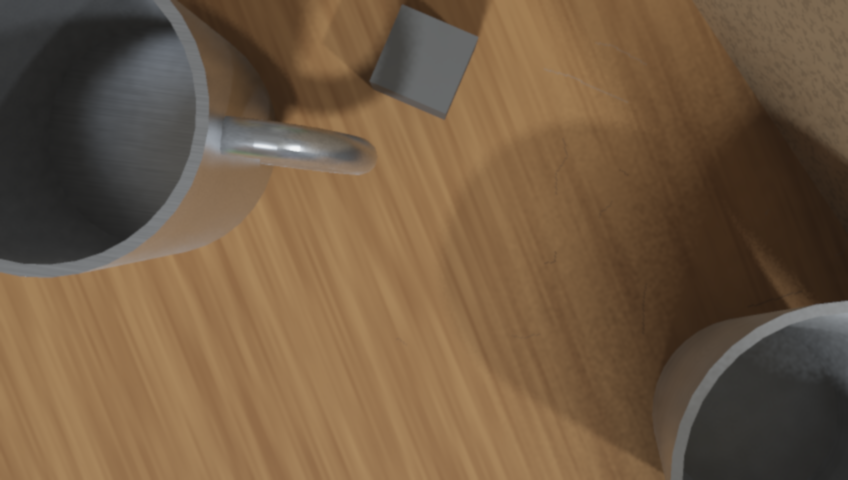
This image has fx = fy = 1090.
estimated depth of the surface at 271,221 (cm) = 36.2
the block at 423,62 distance to camera (cm) = 33.5
distance from camera to the mug at 134,134 (cm) = 35.8
the surface at 616,119 depth from viewpoint (cm) = 36.1
the surface at 135,380 camera distance (cm) = 36.5
Euclidean distance the surface at 616,119 to the mug at 134,134 (cm) = 15.9
the surface at 135,380 to the block at 423,62 dist (cm) = 14.4
the surface at 155,201 observed depth (cm) = 35.8
